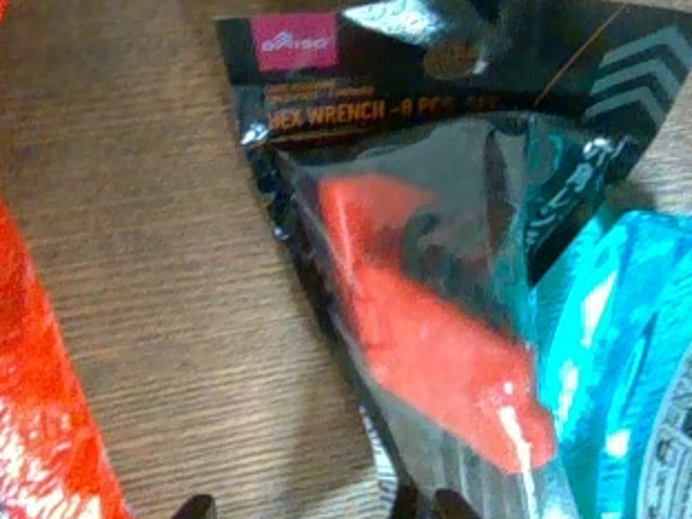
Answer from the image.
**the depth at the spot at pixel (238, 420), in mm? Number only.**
161

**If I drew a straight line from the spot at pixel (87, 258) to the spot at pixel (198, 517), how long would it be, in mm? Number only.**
75

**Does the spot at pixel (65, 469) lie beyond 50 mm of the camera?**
yes

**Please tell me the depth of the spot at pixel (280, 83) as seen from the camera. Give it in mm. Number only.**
130

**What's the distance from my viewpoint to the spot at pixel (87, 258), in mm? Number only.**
143

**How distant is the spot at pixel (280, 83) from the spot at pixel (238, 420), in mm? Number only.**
76

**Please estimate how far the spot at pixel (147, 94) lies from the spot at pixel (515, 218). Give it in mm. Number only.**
73

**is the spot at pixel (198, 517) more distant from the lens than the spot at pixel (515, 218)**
no

